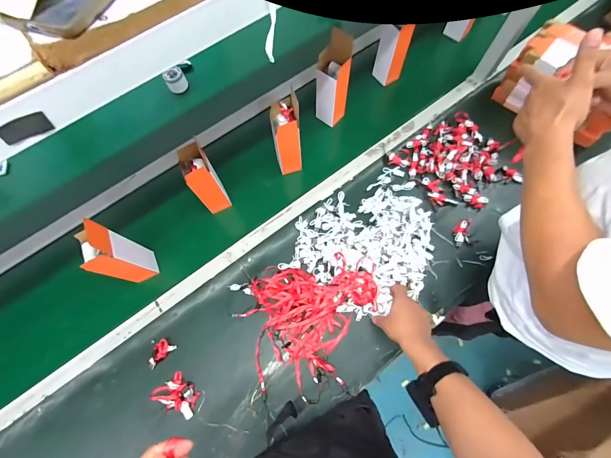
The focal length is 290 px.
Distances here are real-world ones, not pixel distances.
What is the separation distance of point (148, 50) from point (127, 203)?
2.113 feet

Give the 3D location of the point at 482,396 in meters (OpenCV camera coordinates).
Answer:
(0.245, 0.232, 0.402)

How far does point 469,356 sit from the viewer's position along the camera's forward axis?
129.2 centimetres

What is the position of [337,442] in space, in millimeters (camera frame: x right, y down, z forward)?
(48, 316, 430)

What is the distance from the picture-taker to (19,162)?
837mm

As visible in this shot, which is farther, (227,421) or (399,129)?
(399,129)

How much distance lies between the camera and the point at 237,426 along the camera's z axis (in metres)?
0.61

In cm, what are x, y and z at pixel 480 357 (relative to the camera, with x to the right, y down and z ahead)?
(76.0, 55.7, 125.7)

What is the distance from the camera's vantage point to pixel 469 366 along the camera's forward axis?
1.28 metres

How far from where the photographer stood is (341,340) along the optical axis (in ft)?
2.13

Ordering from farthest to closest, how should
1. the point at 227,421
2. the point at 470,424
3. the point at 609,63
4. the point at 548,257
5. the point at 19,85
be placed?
the point at 227,421, the point at 609,63, the point at 470,424, the point at 548,257, the point at 19,85

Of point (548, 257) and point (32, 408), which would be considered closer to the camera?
point (548, 257)

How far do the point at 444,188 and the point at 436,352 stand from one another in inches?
18.16

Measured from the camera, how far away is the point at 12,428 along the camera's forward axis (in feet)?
2.02

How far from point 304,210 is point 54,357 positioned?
71.1cm

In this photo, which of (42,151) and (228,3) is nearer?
(228,3)

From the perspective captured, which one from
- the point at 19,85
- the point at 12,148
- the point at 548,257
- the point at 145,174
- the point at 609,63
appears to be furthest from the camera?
the point at 145,174

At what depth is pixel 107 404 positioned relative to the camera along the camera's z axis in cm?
63.7

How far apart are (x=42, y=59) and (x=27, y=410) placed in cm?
77.0

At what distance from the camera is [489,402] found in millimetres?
393

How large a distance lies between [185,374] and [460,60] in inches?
51.51

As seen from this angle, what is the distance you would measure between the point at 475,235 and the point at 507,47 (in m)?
0.51

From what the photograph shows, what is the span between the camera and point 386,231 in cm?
67.8
